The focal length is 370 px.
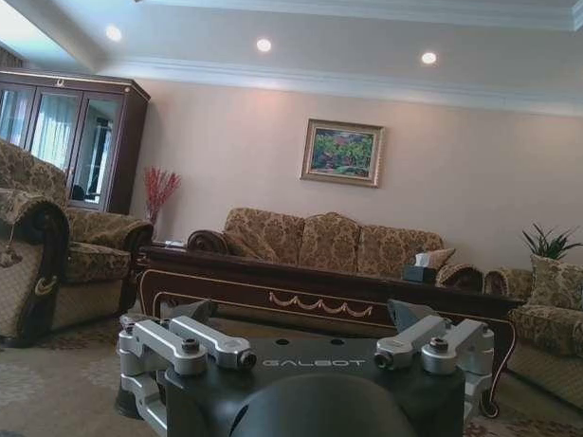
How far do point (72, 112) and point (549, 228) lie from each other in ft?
15.87

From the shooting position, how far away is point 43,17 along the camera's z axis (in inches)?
130.46

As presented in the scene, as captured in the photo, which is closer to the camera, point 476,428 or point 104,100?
point 476,428

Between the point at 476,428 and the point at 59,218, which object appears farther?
the point at 59,218

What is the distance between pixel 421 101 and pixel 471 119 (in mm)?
531

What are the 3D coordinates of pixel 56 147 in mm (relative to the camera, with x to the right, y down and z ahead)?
(-2372, -719, 3664)

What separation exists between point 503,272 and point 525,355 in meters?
0.55

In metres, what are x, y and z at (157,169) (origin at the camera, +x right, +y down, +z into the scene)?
(-1.438, -0.531, 3.956)

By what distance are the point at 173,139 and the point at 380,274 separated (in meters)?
2.56

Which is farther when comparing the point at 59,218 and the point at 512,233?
the point at 512,233

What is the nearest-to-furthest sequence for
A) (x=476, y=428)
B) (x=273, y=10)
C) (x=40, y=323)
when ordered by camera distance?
(x=476, y=428)
(x=40, y=323)
(x=273, y=10)

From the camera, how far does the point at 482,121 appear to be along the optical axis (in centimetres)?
377.2

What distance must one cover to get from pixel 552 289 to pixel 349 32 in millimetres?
2472

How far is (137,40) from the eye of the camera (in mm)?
3735

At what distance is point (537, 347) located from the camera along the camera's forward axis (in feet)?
6.55

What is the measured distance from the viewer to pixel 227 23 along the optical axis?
127.99 inches

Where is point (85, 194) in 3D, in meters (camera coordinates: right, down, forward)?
(-2.040, -0.235, 3.613)

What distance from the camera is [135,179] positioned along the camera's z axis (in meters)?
3.96

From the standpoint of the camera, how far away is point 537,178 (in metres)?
3.67

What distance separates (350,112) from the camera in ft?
12.73

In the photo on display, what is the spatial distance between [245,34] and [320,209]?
1.79m

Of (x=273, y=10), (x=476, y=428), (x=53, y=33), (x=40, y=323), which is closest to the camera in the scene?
(x=476, y=428)

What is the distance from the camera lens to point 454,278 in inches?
107.06
